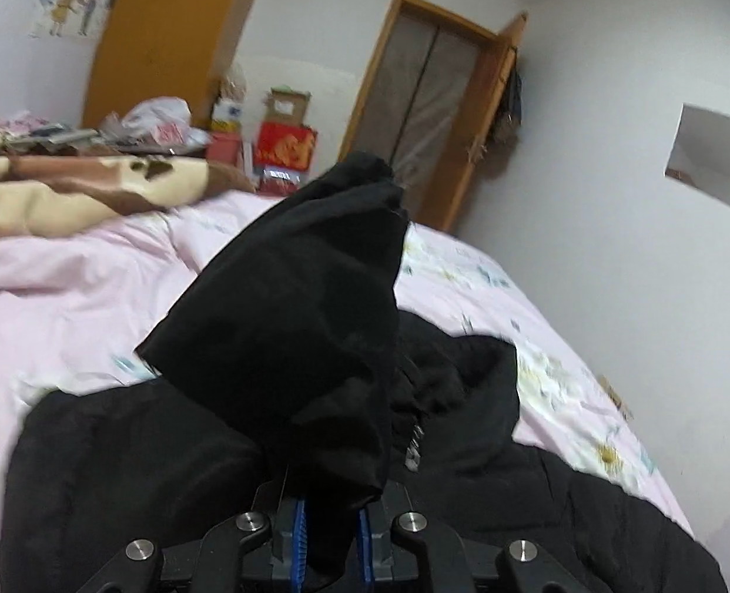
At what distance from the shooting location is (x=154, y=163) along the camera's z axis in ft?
2.441

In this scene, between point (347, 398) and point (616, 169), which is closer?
point (347, 398)

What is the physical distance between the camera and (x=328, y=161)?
8.294 feet

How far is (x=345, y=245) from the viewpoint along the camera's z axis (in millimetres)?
101

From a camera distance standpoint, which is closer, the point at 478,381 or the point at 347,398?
the point at 347,398

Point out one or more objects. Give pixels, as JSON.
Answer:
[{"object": "white wall", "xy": [661, 299]}]

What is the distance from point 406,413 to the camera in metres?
0.360

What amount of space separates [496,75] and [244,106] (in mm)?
1643

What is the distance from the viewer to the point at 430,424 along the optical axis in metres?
0.350

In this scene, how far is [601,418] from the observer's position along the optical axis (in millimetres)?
481

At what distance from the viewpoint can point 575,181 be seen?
5.188 ft

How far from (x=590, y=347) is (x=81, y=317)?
165.6cm

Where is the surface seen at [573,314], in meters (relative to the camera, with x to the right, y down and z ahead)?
(0.955, 0.045, 1.467)

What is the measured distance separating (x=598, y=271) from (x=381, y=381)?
1.646 meters

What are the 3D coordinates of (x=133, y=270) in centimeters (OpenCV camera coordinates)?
(-35.9, -5.4, 48.7)

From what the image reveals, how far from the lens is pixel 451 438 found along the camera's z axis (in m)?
0.336

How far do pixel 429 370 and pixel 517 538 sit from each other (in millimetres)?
216

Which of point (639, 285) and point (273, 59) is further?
point (273, 59)
